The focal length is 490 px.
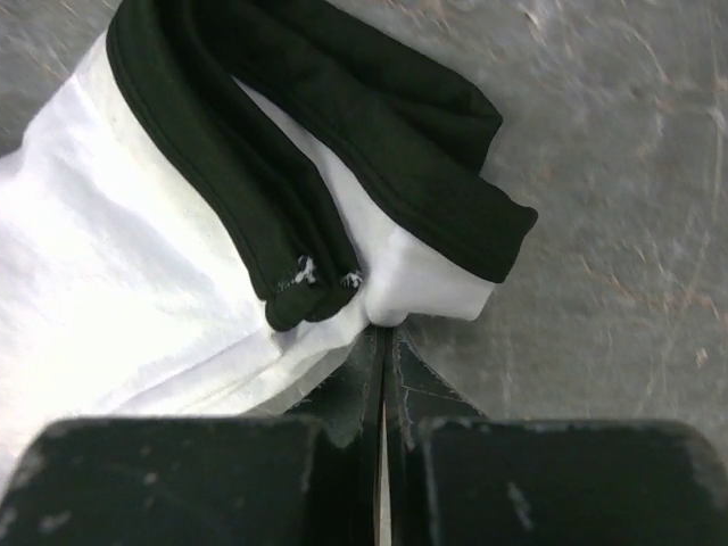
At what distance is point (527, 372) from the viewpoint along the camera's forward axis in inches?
6.04

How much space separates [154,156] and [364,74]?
0.06 m

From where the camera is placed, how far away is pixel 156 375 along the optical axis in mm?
141

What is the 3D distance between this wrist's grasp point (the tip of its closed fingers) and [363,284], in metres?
0.03

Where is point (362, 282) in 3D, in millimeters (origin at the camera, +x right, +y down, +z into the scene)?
(0, 2, 126)

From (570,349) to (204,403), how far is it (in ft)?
0.37

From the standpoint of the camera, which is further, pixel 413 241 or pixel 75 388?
pixel 75 388

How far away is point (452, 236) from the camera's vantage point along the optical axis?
11.8 cm

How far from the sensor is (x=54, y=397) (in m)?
0.14

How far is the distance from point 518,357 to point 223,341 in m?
0.09

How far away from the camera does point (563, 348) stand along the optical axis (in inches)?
5.93

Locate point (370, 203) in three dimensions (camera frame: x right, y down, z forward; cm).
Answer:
(0.2, -1.7, 12.2)

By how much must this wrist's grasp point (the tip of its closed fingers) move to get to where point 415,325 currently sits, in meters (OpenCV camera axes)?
(0.010, -0.001, 0.002)

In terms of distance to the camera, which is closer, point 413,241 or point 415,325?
point 413,241

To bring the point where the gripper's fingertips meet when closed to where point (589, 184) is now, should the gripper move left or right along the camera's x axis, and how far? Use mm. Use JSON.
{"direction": "right", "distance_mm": 59}

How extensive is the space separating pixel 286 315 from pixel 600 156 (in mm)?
97

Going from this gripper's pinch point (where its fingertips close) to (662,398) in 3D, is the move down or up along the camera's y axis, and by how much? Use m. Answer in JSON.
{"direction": "down", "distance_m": 0.023}

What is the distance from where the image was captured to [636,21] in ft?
0.41

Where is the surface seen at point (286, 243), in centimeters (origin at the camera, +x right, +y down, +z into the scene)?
(-1.8, -0.7, 11.4)

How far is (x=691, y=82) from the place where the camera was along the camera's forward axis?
129mm

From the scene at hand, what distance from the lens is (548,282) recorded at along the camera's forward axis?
0.15m

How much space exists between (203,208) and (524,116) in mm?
90

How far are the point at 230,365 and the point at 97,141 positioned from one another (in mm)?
67

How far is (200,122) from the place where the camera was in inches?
4.45
